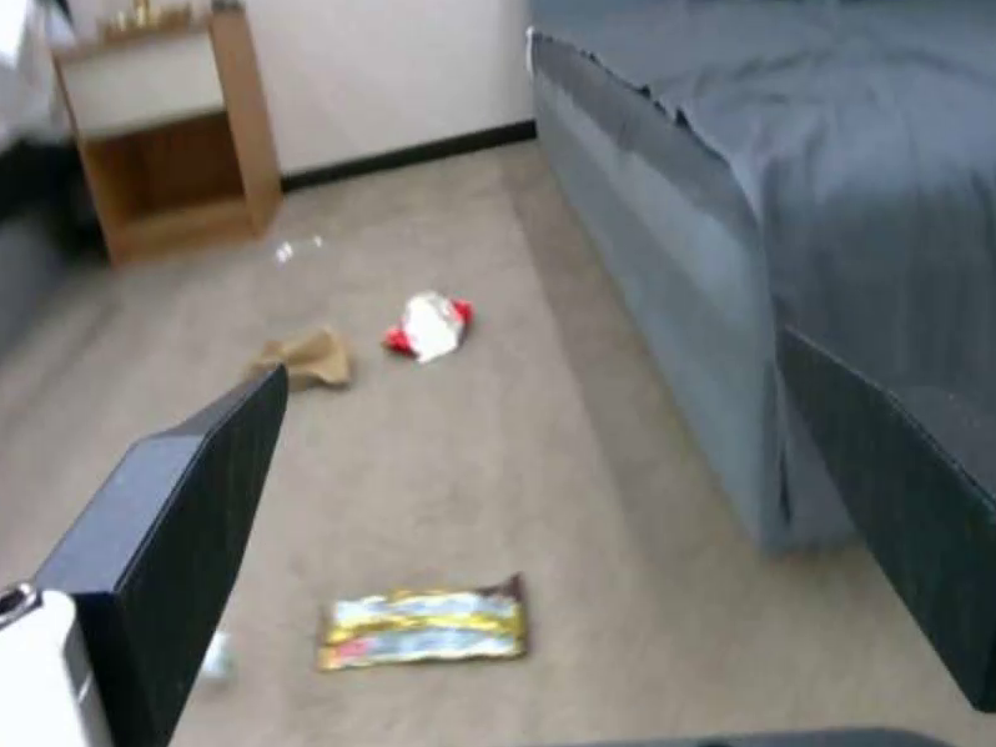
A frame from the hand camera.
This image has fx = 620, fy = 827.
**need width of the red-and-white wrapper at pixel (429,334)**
103 millimeters

